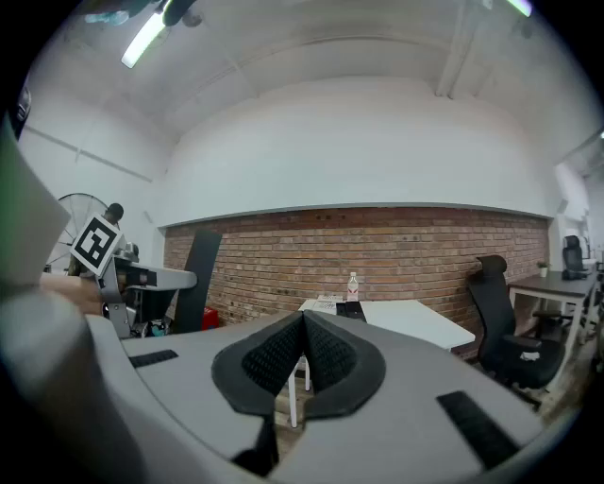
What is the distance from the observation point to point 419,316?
60.0cm

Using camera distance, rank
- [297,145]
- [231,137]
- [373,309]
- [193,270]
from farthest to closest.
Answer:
[231,137] > [297,145] > [373,309] > [193,270]

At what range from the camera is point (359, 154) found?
37.01 inches

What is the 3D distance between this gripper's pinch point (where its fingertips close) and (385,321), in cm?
76.8

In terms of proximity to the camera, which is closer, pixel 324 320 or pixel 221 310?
pixel 324 320

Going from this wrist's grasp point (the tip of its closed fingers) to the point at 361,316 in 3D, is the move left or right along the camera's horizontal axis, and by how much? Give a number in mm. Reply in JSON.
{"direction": "right", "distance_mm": 265}

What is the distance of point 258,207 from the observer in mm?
1102

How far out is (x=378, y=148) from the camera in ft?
2.972

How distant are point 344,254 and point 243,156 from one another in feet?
4.228

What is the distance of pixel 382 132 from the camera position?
91.1 centimetres

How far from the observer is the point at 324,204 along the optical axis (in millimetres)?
967

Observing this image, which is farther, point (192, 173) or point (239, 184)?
point (192, 173)

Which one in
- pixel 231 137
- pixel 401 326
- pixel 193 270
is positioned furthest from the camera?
pixel 231 137

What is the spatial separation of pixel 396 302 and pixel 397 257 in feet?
1.059

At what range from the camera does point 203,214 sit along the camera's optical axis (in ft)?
4.227

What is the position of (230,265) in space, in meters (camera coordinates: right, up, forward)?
(-0.700, -0.238, 1.290)

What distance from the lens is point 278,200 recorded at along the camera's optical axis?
1.058 meters

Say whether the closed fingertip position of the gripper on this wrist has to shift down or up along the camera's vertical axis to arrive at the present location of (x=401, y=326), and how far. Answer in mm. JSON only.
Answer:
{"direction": "down", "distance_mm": 358}

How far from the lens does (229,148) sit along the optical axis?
4.228 feet

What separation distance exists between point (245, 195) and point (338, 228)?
819 mm

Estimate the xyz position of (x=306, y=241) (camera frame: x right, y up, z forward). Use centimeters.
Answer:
(2.6, -0.7, 111.7)

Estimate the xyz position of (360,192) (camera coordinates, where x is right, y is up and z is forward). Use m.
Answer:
(0.390, 0.329, 0.910)

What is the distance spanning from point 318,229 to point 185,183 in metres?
1.784

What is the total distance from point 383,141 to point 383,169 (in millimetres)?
279

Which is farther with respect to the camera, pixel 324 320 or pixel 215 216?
pixel 215 216

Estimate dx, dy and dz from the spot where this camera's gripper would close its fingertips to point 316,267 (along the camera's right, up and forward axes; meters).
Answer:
(0.111, -0.155, 0.963)

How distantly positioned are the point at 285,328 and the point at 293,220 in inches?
43.57
